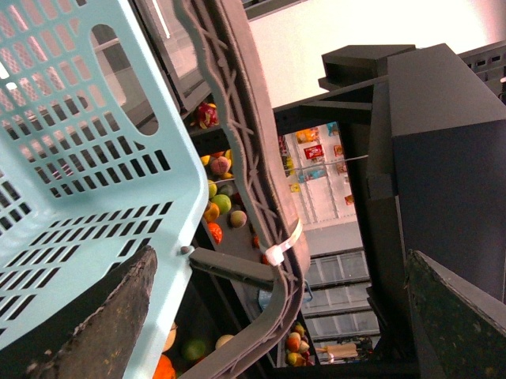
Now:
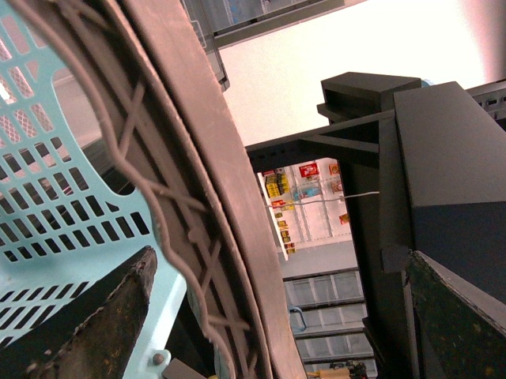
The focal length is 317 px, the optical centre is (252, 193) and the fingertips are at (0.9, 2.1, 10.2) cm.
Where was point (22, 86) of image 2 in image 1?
[65, 41]
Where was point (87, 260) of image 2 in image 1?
[118, 195]
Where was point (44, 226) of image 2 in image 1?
[83, 164]
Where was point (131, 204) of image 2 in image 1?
[155, 142]
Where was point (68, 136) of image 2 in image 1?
[102, 83]
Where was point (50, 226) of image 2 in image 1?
[88, 164]
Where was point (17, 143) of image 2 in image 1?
[61, 90]
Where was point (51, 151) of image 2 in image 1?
[89, 97]
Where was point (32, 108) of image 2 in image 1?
[73, 60]
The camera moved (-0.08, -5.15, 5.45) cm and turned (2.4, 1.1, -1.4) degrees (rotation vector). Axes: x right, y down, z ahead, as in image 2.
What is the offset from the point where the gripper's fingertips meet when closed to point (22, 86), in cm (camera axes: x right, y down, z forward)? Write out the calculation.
In image 1: (65, 41)
Lens distortion: small
Corrected for the turn = (65, 41) rotated by (-2.4, -1.1, 1.4) degrees = (64, 51)
Parallax in x = 64 - 22 = 42 px
Pixels from centre = 64 - 252 = -188 px
Depth = (focal length * move right - pixels from centre * move ahead) / parallax = (317 * (-0.08) - (-188) * 5.45) / 42 = (-25.36 - (-1024.6)) / 42 = 999.24 / 42 = 23.8 cm
Right of the camera ≈ -17.6 cm
Down from the camera ≈ -8.1 cm
From the fingertips = (right, down, depth) - fingertips = (-17.6, -8.1, 23.8) - (0.9, 2.1, 10.2) = (-18.5, -10.2, 13.6) cm
Is that point where the fingertips would close? no
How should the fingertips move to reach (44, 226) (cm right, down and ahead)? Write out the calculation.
In image 1: (83, 164)
Lens distortion: small
Corrected for the turn = (83, 164) rotated by (-2.4, -1.1, 1.4) degrees = (76, 173)
Parallax in y = 173 - 226 = -53 px
Pixels from centre = 173 - 193 = -20 px
Depth = (focal length * move down - pixels from centre * move ahead) / parallax = (317 * (-5.15) - (-20) * 5.45) / (-53) = (-1632.55 - (-109)) / (-53) = -1523.55 / (-53) = 28.7 cm
Right of the camera ≈ -19.1 cm
Down from the camera ≈ 3.0 cm
From the fingertips = (right, down, depth) - fingertips = (-19.1, 3.0, 28.7) - (0.9, 2.1, 10.2) = (-20.0, 0.9, 18.5) cm
Is that point where the fingertips would close? no
